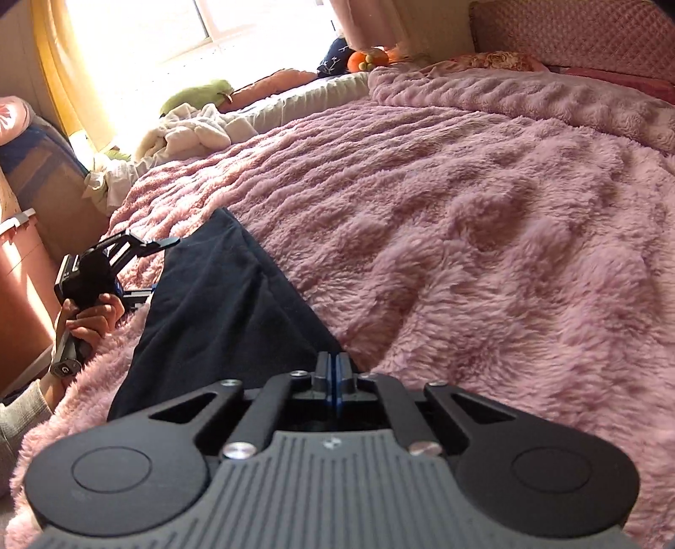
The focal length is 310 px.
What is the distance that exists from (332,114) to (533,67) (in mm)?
1027

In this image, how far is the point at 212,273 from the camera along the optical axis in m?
0.289

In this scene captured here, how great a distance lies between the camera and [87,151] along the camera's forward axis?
90.5cm

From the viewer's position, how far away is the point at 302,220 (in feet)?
1.012

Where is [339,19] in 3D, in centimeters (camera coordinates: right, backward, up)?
(2.9, -117.6, 133.2)

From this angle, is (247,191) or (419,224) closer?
(419,224)

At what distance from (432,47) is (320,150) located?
4.500 ft

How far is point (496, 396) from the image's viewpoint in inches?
4.78

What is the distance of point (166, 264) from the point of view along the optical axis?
0.362m

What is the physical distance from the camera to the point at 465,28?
1.349 m

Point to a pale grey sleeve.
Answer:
(20, 418)

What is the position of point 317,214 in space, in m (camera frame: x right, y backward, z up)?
(-0.017, -0.310, 0.070)

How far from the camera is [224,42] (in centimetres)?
150.6

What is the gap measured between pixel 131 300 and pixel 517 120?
0.684 meters

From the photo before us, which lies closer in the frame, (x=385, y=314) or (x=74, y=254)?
(x=385, y=314)

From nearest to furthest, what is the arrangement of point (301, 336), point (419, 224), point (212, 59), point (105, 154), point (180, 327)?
point (301, 336) → point (180, 327) → point (419, 224) → point (105, 154) → point (212, 59)

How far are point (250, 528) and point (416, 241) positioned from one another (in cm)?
21.0

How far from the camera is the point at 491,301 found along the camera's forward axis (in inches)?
6.49
